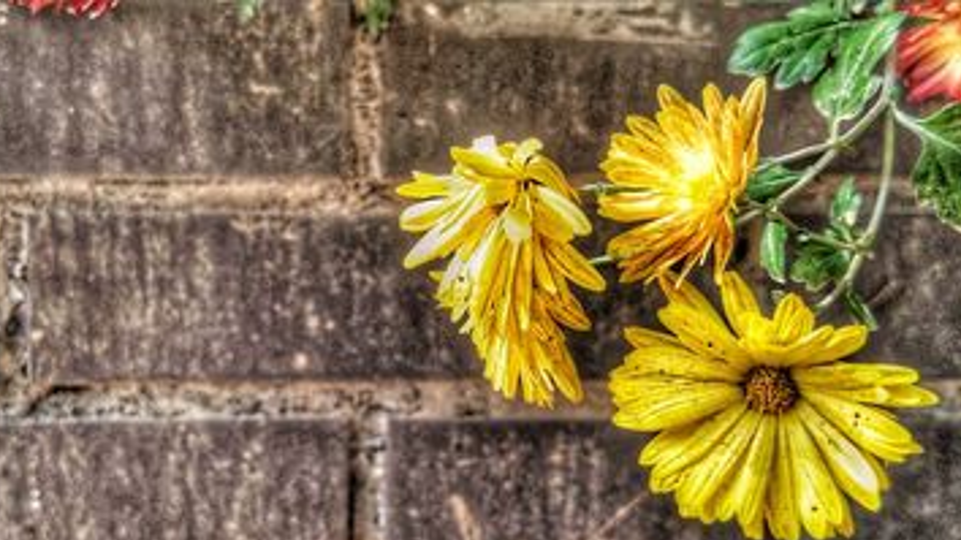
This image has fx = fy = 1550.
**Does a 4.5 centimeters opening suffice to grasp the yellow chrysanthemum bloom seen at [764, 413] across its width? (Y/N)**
N

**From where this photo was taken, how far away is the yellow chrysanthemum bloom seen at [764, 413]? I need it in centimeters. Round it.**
around 39 centimeters

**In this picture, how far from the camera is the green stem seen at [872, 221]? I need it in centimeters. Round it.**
around 40 centimeters

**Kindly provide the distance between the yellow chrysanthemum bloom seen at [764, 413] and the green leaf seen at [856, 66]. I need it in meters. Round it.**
around 0.09 meters

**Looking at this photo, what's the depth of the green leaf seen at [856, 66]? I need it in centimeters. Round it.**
around 39 centimeters

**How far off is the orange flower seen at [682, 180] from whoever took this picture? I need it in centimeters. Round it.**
around 36 centimeters

